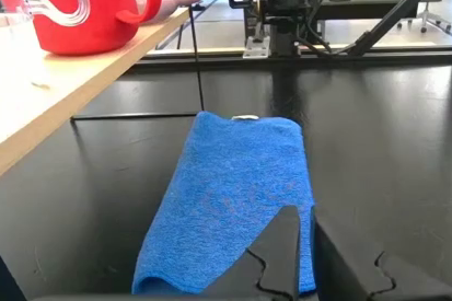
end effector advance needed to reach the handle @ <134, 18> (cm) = 17.4
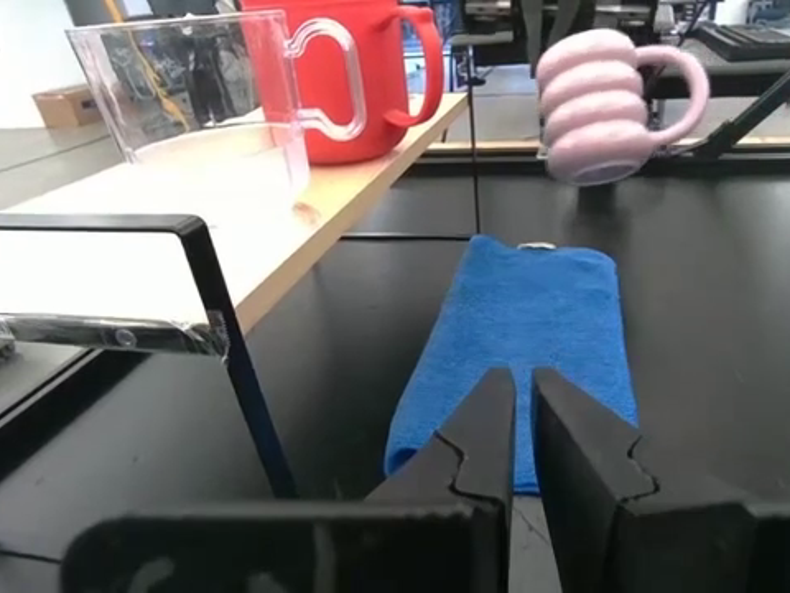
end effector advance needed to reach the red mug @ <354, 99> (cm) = 13.7
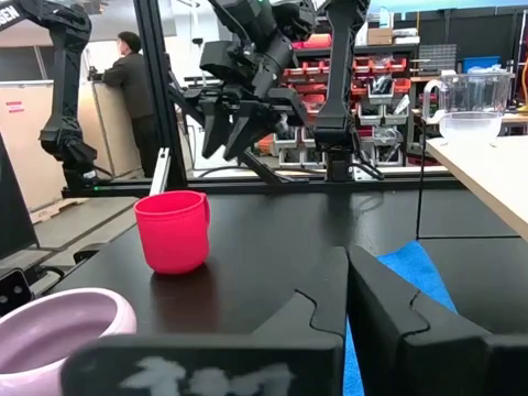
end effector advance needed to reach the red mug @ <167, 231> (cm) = 29.2
